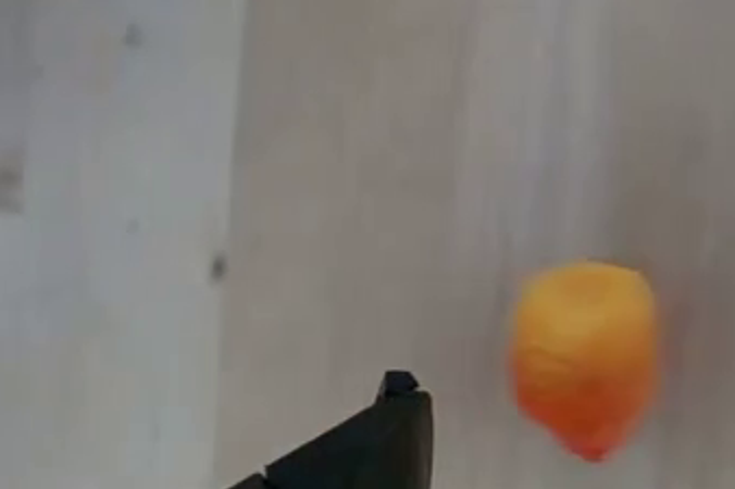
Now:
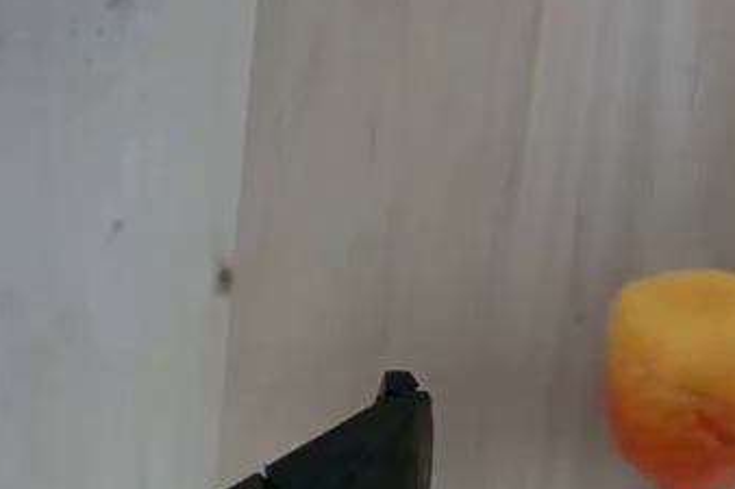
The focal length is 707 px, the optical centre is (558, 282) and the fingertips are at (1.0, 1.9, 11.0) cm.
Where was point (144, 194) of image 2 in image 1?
[152, 198]
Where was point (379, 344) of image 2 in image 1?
[345, 326]
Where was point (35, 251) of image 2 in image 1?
[66, 245]
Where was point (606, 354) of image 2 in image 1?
[516, 331]
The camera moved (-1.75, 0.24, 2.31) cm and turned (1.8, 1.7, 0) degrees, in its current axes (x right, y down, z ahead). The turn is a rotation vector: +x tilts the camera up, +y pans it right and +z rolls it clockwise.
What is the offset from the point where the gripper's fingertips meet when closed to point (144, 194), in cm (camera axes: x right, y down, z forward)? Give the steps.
Same point in image 1: (152, 198)
Lens distortion: small
Without the rotation = (152, 198) rotated by (-1.8, -1.7, 0) degrees = (125, 219)
Disparity in y = 219 − 194 = 25 px
Pixels from centre = 219 − 282 = -63 px
Depth = (focal length × move down − pixels from centre × move ahead) / disparity = (707 × 0.24 − (-63) × 2.31) / 25 = (169.68 − (-145.53)) / 25 = 315.21 / 25 = 12.6 cm
Right of the camera = (x − centre x) × depth / focal length = (144 − 558) × 12.6 / 707 = -7.4 cm
Down from the camera = (y − centre y) × depth / focal length = (194 − 282) × 12.6 / 707 = -1.6 cm
From the fingertips = (right, down, depth) − fingertips = (-7.4, -1.6, 12.6) − (1.0, 1.9, 11.0) = (-8.4, -3.5, 1.6) cm
Would the fingertips close on that exact spot? no
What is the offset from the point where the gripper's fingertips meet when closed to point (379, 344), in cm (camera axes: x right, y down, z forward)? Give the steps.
Same point in image 1: (345, 326)
Lens distortion: small
Without the rotation = (345, 326) rotated by (-1.8, -1.7, 0) degrees = (321, 349)
Disparity in x = 321 − 379 = -58 px
Pixels from centre = 321 − 558 = -237 px
Depth = (focal length × move right − pixels from centre × move ahead) / disparity = (707 × (-1.75) − (-237) × 2.31) / (-58) = (-1237.25 − (-547.47)) / (-58) = -689.78 / (-58) = 11.9 cm
Right of the camera = (x − centre x) × depth / focal length = (379 − 558) × 11.9 / 707 = -3.0 cm
Down from the camera = (y − centre y) × depth / focal length = (344 − 282) × 11.9 / 707 = 1.0 cm
From the fingertips = (right, down, depth) − fingertips = (-3.0, 1.0, 11.9) − (1.0, 1.9, 11.0) = (-4.0, -0.9, 0.9) cm
Would the fingertips close on that exact spot? maybe
